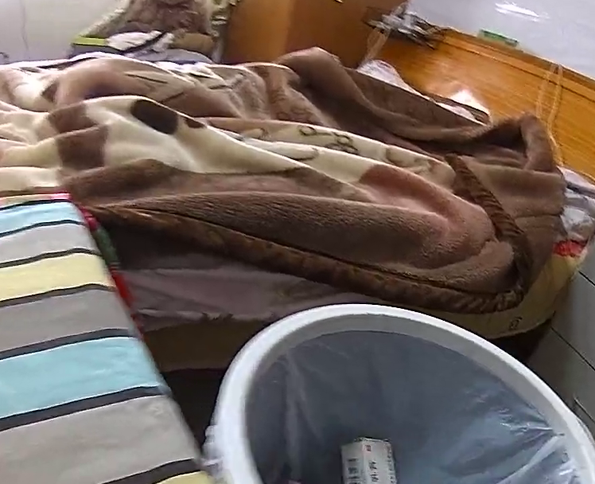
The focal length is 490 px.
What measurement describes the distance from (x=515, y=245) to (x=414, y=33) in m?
1.31

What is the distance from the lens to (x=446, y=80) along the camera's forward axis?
1708 millimetres

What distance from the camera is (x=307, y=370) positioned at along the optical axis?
312 millimetres

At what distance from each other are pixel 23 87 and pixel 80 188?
2.115ft

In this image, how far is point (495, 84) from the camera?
4.943 ft

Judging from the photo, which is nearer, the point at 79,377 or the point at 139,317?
the point at 79,377

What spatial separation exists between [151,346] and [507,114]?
136.1 centimetres

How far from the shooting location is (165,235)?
1.631 feet

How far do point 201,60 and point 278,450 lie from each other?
2247 millimetres

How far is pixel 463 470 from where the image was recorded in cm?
31.6

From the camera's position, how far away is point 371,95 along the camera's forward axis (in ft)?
3.57

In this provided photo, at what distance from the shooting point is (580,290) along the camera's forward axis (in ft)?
2.82

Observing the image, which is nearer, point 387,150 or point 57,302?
point 57,302

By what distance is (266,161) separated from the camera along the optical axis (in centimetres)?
72.5

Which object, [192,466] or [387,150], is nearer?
[192,466]

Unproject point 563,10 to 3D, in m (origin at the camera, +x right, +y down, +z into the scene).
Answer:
(0.869, -0.853, 1.355)

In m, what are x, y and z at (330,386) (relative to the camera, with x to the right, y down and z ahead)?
(0.023, 0.100, 0.328)

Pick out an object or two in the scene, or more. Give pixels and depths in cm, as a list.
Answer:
- striped tablecloth [45,384]: 21.6 cm
- white trash bin [538,384]: 30.2 cm
- brown blanket [284,177]: 72.0 cm
